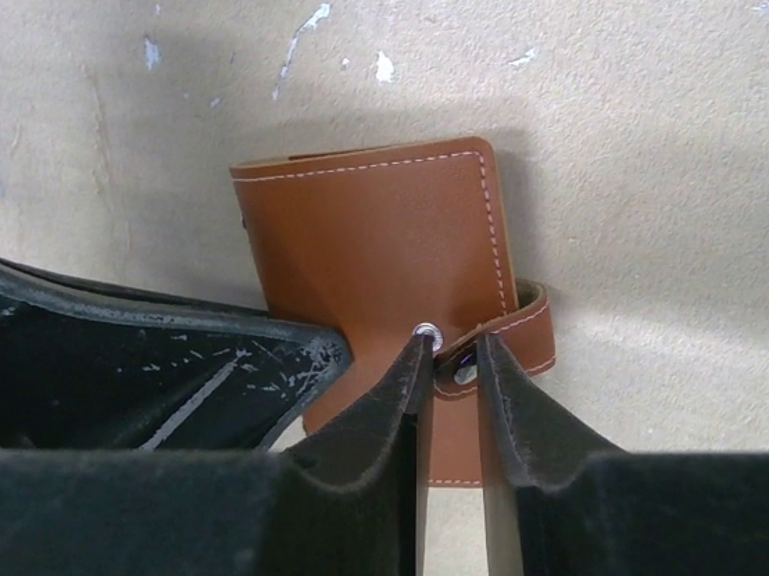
Q1. please estimate depth for the card holder seen at (376,235)
Measure in inches.
A1. About 6.2 inches.

Q2. If I wanted my jaws lined up with the card holder seen at (376,235), how far would I slide sideways in inches?
A2. 0.8 inches to the left.

